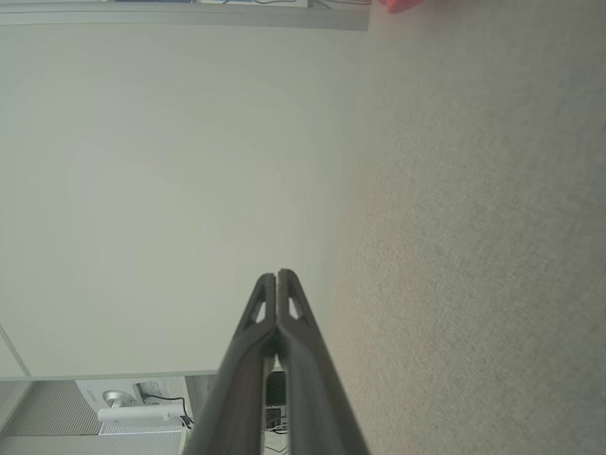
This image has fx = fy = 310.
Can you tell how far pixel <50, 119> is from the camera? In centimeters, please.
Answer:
Around 56.9 cm
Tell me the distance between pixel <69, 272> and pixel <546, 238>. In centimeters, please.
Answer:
Around 88.8 cm
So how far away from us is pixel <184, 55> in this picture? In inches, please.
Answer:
Around 22.9 in
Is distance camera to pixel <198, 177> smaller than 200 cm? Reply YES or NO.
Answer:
YES
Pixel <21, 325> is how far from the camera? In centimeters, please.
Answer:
Around 72.4 cm
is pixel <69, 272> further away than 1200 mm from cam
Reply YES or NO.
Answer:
NO
